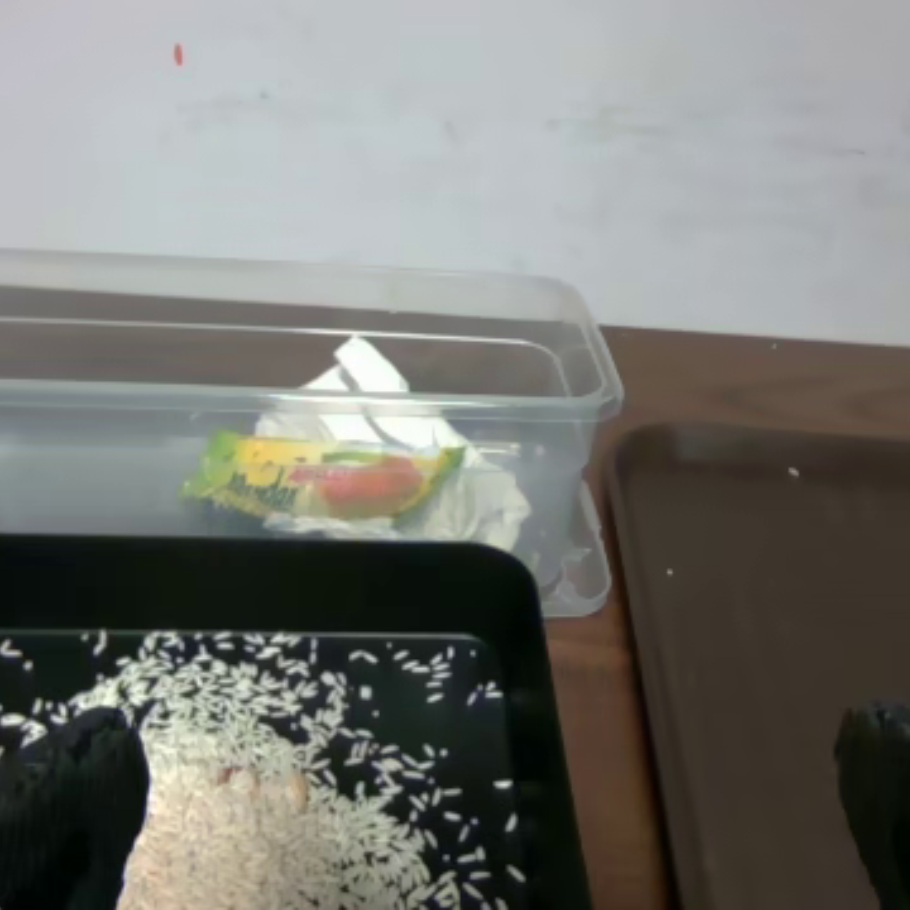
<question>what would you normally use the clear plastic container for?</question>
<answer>storing things</answer>
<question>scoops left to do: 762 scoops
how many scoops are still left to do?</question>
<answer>there are 762 scoops left to do.</answer>
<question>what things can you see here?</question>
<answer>rice, two trays, a clear plastic bin, a wrapper, crumpled white paper</answer>
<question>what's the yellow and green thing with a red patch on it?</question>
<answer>a crumpled wrapper</answer>
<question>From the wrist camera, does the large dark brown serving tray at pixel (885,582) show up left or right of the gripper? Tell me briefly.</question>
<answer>My answer: right.</answer>
